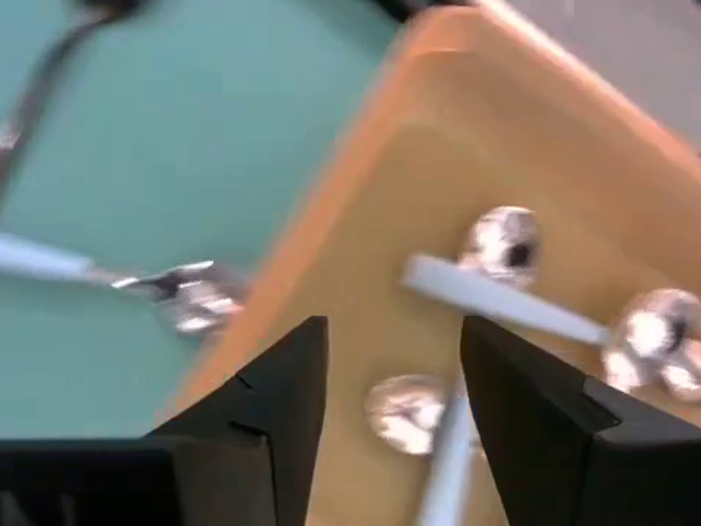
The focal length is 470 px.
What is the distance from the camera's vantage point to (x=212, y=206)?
201 mm

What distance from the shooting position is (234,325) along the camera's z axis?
19.5 cm

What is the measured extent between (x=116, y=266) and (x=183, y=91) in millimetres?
80

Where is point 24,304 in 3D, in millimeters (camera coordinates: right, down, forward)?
(-131, 17, 192)

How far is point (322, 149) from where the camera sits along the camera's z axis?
0.207 m

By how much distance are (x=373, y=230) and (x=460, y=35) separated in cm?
8.2

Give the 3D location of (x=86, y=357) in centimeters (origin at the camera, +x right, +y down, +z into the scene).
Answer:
(-10.6, 3.8, 19.2)

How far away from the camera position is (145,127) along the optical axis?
20.3 cm

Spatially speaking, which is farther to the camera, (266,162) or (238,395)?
(266,162)

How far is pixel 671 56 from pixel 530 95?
11.6cm

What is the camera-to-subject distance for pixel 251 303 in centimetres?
19.6

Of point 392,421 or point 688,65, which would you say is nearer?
point 392,421

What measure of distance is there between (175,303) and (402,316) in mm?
93

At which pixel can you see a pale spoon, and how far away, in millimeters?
(517,300), 194 millimeters

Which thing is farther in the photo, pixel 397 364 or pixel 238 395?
pixel 397 364

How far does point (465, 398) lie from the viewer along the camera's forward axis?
0.192 m

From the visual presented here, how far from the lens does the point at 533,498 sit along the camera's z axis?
0.075 m

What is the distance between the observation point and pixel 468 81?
0.178 m
